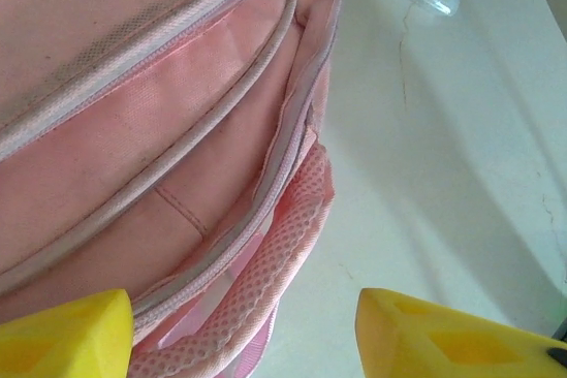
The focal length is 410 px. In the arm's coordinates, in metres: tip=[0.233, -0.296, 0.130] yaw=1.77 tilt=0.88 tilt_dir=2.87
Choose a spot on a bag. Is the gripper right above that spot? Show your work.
Bag: pixel (118, 71)
Going straight down, the gripper lands at: (178, 304)
Error right in the picture ≈ -0.029 m
Error up in the picture ≈ 0.066 m
Picture right, in the arm's axes = (cos(yaw), sin(yaw)) = (cos(1.77), sin(1.77)) = (-0.198, 0.980)
Picture up, in the arm's axes = (-sin(yaw), cos(yaw)) = (-0.980, -0.198)
Move = error right × picture right + error up × picture up = -0.029 × (-0.198, 0.980) + 0.066 × (-0.980, -0.198) = (-0.059, -0.041) m
New position = tip + move = (0.233, -0.296) + (-0.059, -0.041) = (0.174, -0.337) m
Length of the move = √((-0.059)² + (-0.041)²) = 0.072 m
Lined up (within 0.02 m)? 0.072 ≥ 0.02, so no
